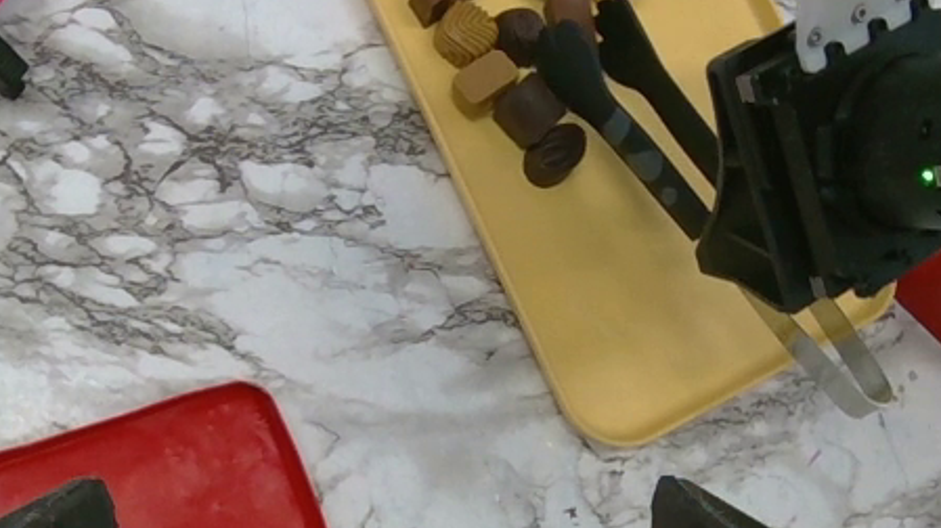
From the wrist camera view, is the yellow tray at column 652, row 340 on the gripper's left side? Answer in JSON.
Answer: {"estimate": false}
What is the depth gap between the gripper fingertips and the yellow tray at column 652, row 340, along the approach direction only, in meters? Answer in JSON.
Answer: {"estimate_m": 0.227}
